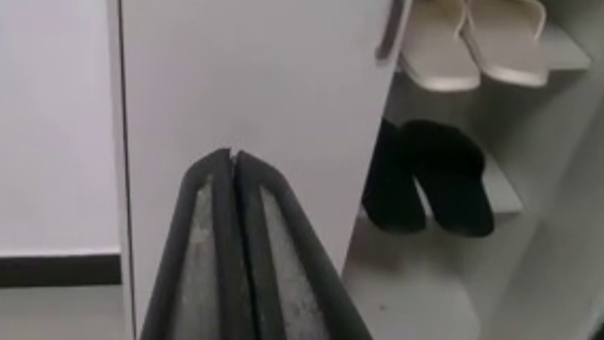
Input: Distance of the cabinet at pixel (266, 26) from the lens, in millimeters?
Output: 618 millimeters
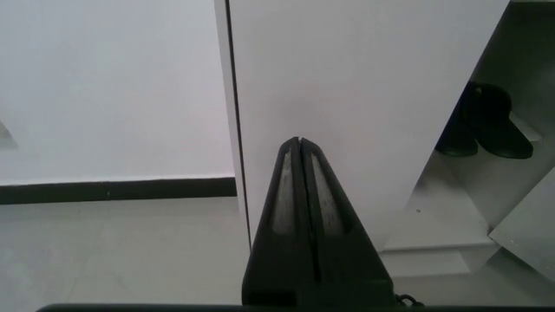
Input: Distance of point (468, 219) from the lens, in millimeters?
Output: 593 millimeters
